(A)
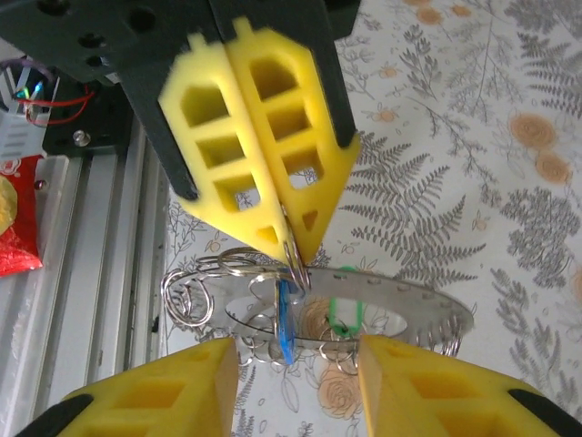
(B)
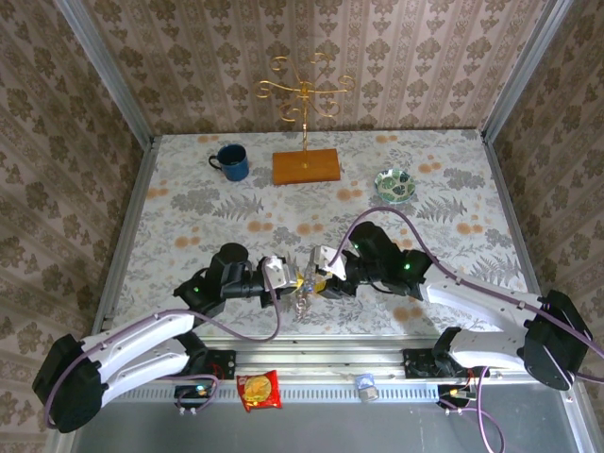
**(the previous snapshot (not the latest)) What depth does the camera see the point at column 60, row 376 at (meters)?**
About 0.226 meters

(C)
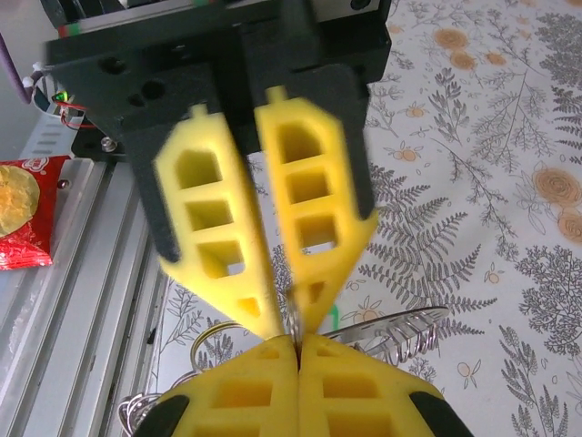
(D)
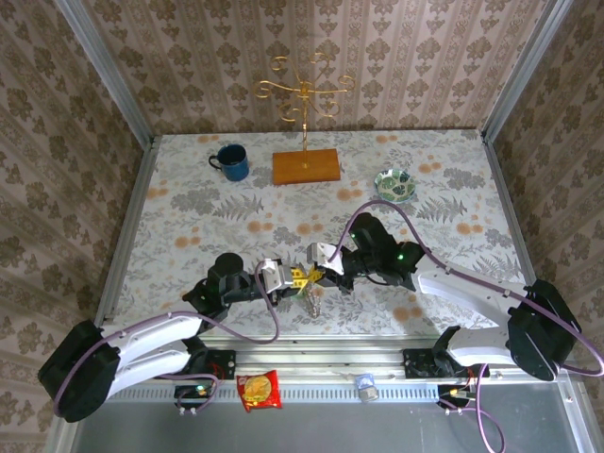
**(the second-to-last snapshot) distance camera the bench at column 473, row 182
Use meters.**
About 0.307 meters

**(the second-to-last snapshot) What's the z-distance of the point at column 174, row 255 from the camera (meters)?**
About 0.093 meters

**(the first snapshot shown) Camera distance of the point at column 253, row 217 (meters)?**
About 0.096 meters

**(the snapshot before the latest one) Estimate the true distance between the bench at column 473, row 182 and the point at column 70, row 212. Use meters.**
About 0.338 meters

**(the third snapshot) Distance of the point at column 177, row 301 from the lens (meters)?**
About 0.252 meters

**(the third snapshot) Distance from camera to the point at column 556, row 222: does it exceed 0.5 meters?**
No

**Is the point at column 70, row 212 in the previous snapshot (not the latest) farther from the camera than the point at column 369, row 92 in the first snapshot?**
No

